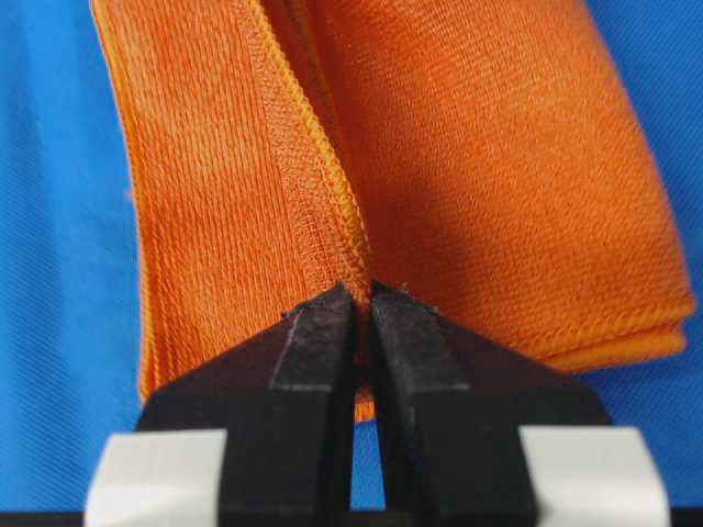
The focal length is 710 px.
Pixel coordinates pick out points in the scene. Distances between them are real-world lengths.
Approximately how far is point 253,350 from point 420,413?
0.031 metres

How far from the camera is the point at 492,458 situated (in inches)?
3.02

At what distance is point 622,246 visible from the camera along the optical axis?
180mm

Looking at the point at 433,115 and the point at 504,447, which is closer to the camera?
the point at 504,447

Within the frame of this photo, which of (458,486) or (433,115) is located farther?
(433,115)

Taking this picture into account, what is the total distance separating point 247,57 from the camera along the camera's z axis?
209mm

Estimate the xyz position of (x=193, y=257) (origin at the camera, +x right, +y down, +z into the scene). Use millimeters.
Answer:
(-43, -5, 198)

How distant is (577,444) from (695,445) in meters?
0.134

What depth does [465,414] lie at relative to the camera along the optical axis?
81 mm

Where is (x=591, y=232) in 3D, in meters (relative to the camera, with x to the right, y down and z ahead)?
(0.062, -0.011, 0.182)

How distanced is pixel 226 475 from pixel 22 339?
0.164m

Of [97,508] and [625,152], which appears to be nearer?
[97,508]

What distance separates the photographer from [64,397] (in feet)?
0.696

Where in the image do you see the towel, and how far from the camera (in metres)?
(462, 166), 0.192 metres

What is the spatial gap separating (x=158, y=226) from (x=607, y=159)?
0.123 meters

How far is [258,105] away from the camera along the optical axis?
0.675 feet

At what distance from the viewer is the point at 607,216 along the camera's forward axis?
182 mm

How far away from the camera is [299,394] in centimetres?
8.7
